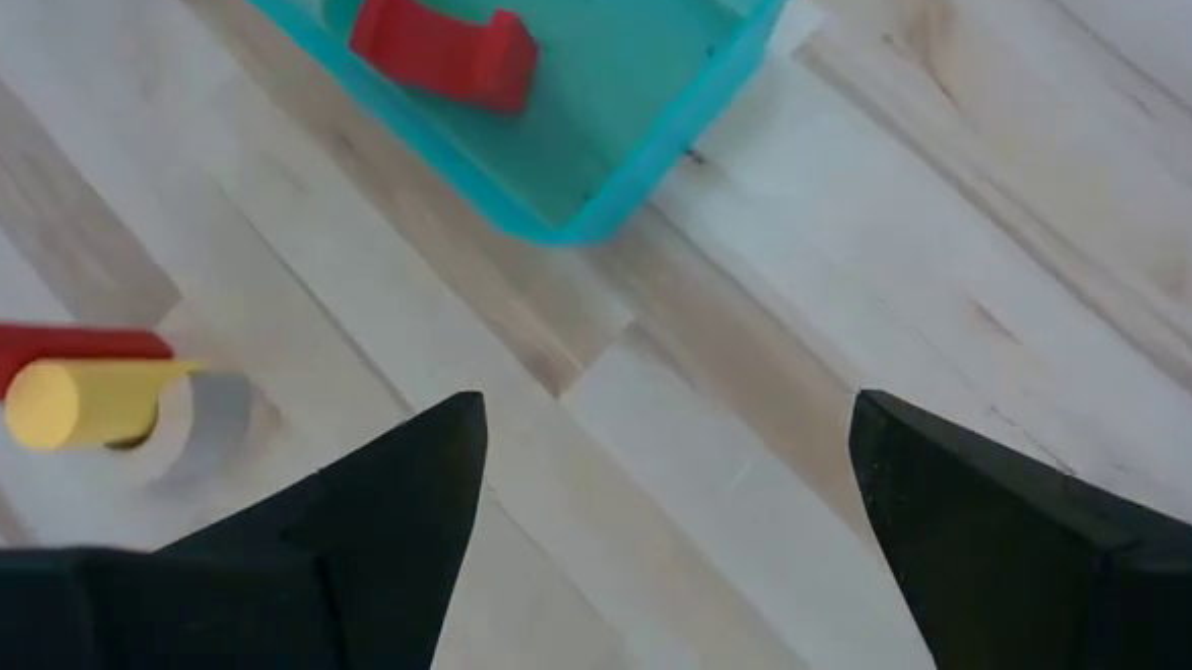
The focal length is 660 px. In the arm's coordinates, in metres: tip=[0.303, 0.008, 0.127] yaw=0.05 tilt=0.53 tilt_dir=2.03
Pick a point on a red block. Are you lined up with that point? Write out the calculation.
Red block: pixel (449, 57)
Going straight down, the gripper lands at: (726, 402)
Error right in the picture ≈ -0.099 m
Error up in the picture ≈ 0.129 m
Picture right, in the arm's axes = (cos(yaw), sin(yaw)) = (cos(0.05), sin(0.05)) = (0.999, 0.050)
Picture up, in the arm's axes = (-sin(yaw), cos(yaw)) = (-0.050, 0.999)
Move = error right × picture right + error up × picture up = -0.099 × (0.999, 0.050) + 0.129 × (-0.050, 0.999) = (-0.105, 0.124) m
Target = tip + move = (0.303, 0.008) + (-0.105, 0.124) = (0.198, 0.132) m
Length of the move = √((-0.105)² + 0.124²) = 0.162 m
Lined up (within 0.02 m)? 0.162 ≥ 0.02, so no
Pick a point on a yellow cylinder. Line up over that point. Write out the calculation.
Yellow cylinder: pixel (80, 403)
Going straight down, the gripper lands at: (726, 402)
Error right in the picture ≈ -0.207 m
Error up in the picture ≈ -0.001 m
Picture right, in the arm's axes = (cos(yaw), sin(yaw)) = (cos(0.05), sin(0.05)) = (0.999, 0.050)
Picture up, in the arm's axes = (-sin(yaw), cos(yaw)) = (-0.050, 0.999)
Move = error right × picture right + error up × picture up = -0.207 × (0.999, 0.050) + (-0.001) × (-0.050, 0.999) = (-0.207, -0.011) m
Target = tip + move = (0.303, 0.008) + (-0.207, -0.011) = (0.096, -0.003) m
Length of the move = √((-0.207)² + (-0.011)²) = 0.207 m
Lined up already (within 0.02 m)? 0.207 ≥ 0.02, so no
